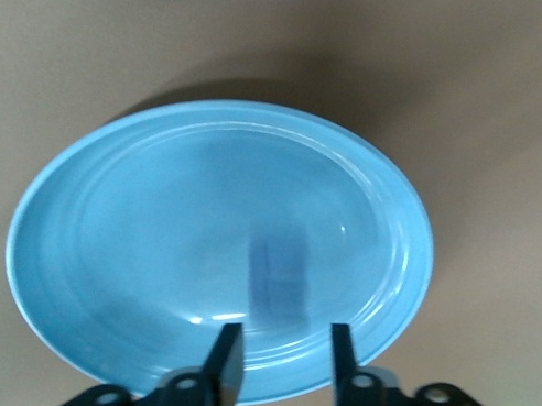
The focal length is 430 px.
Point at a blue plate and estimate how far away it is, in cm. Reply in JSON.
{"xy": [123, 237], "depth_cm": 20.8}
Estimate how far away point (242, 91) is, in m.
0.18
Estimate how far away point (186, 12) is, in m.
0.16
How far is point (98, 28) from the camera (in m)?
0.16
